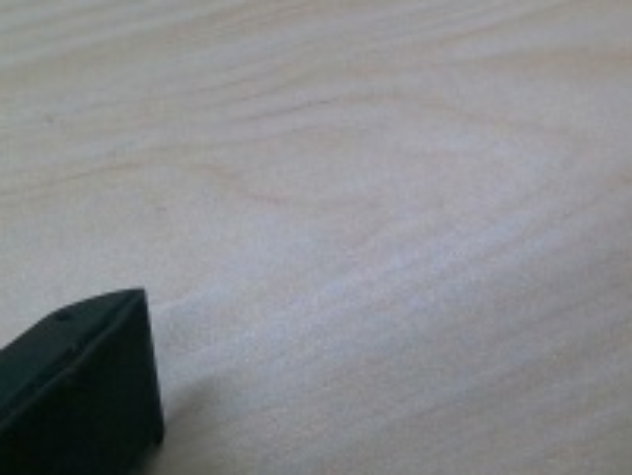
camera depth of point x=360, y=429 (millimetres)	98
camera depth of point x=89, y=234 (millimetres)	121
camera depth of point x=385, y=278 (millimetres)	110
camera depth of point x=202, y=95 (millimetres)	135
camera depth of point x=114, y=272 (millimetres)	117
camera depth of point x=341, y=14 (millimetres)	142
